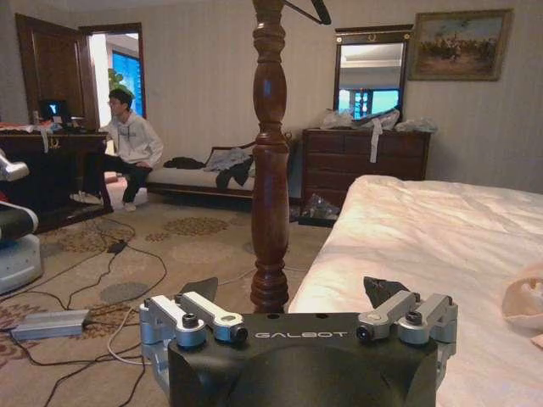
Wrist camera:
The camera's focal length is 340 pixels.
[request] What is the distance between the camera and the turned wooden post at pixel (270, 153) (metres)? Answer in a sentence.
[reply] The turned wooden post at pixel (270, 153) appears at a camera distance of 0.79 meters.
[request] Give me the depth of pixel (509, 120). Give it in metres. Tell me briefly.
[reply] The camera sees pixel (509, 120) at a depth of 3.23 meters.
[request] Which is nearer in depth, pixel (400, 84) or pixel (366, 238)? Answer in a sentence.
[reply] Comparing pixel (400, 84) with pixel (366, 238), the nearer to the camera is pixel (366, 238).
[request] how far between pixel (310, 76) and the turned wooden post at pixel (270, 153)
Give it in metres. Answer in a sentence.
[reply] The distance from pixel (310, 76) to the turned wooden post at pixel (270, 153) is 3.16 meters.
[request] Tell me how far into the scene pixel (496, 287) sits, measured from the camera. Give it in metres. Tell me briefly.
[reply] The camera sees pixel (496, 287) at a depth of 0.56 meters.
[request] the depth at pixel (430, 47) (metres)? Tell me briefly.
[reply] The camera sees pixel (430, 47) at a depth of 3.27 meters.
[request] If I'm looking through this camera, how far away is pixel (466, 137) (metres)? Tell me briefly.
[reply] The distance between the lens and pixel (466, 137) is 3.37 meters.
